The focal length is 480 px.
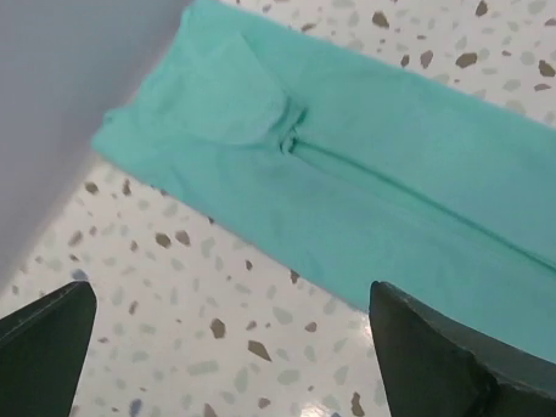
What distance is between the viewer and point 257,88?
51.6cm

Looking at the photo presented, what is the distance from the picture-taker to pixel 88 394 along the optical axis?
456mm

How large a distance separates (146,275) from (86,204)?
120mm

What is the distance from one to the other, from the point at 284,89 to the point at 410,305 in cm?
41.8

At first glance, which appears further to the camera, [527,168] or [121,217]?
[121,217]

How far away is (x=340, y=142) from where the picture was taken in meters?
0.477

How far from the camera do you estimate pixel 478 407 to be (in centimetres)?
8.0

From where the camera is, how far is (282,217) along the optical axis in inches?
18.27

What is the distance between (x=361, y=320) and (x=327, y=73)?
0.259 meters

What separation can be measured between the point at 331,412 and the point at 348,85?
31.7 cm

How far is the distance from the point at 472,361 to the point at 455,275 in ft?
1.141

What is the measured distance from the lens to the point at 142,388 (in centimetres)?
44.5

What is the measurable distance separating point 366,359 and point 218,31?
39.8 centimetres

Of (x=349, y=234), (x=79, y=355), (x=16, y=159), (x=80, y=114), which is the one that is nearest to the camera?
(x=79, y=355)

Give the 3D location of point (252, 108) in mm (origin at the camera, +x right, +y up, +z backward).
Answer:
(-28, 106, -507)

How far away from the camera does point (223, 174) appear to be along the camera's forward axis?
1.613ft

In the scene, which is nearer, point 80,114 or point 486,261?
point 486,261

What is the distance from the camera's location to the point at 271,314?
44.0 cm

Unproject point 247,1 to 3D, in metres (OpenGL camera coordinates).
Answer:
(-0.037, 0.249, -0.570)

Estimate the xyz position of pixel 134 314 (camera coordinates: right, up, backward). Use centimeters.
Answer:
(-14.6, -10.7, -47.2)

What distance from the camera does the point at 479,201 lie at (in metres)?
0.428

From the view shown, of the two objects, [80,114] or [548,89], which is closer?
[548,89]

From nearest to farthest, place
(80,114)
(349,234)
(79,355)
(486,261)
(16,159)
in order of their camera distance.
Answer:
1. (79,355)
2. (486,261)
3. (349,234)
4. (16,159)
5. (80,114)
